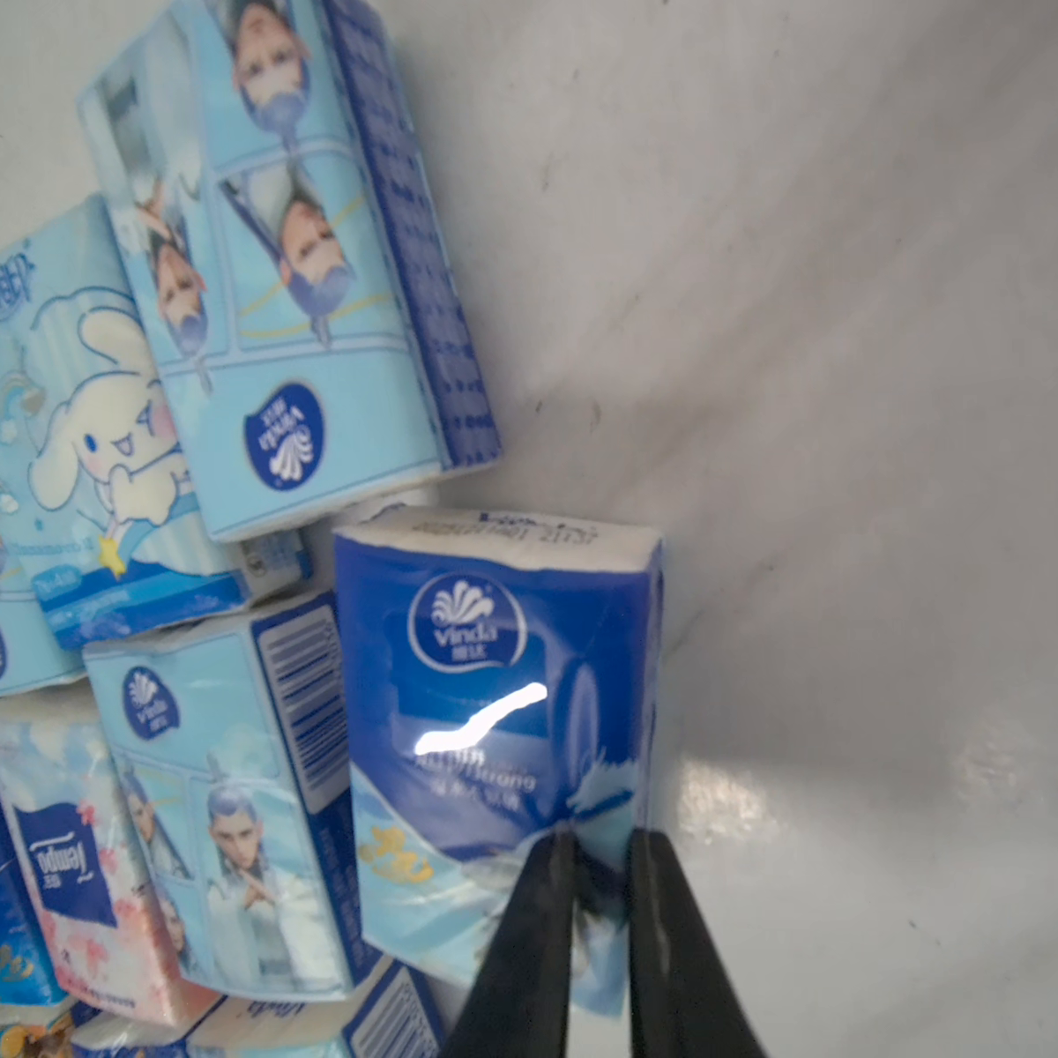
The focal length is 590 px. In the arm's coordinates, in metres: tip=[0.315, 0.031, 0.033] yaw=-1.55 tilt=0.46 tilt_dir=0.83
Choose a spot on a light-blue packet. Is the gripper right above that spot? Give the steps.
Light-blue packet: pixel (45, 346)
Spot straight below the gripper: (602, 866)
Error right in the picture ≈ -0.105 m
Error up in the picture ≈ 0.077 m
Picture right, in the arm's axes = (cos(yaw), sin(yaw)) = (cos(-1.55), sin(-1.55)) = (0.021, -1.000)
Picture up, in the arm's axes = (-sin(yaw), cos(yaw)) = (1.000, 0.021)
Move = error right · picture right + error up · picture up = -0.105 · (0.021, -1.000) + 0.077 · (1.000, 0.021) = (0.075, 0.107) m
Target = tip + move = (0.315, 0.031) + (0.075, 0.107) = (0.390, 0.138) m
Length of the move = √(0.075² + 0.107²) = 0.131 m
Lined up (within 0.02 m)? 0.131 ≥ 0.02, so no
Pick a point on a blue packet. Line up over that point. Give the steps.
Blue packet: pixel (250, 137)
Spot straight below the gripper: (602, 866)
Error right in the picture ≈ -0.052 m
Error up in the picture ≈ 0.103 m
Picture right, in the arm's axes = (cos(yaw), sin(yaw)) = (cos(-1.55), sin(-1.55)) = (0.021, -1.000)
Picture up, in the arm's axes = (-sin(yaw), cos(yaw)) = (1.000, 0.021)
Move = error right · picture right + error up · picture up = -0.052 · (0.021, -1.000) + 0.103 · (1.000, 0.021) = (0.102, 0.054) m
Target = tip + move = (0.315, 0.031) + (0.102, 0.054) = (0.417, 0.085) m
Length of the move = √(0.102² + 0.054²) = 0.115 m
Already lined up (within 0.02 m)? 0.115 ≥ 0.02, so no
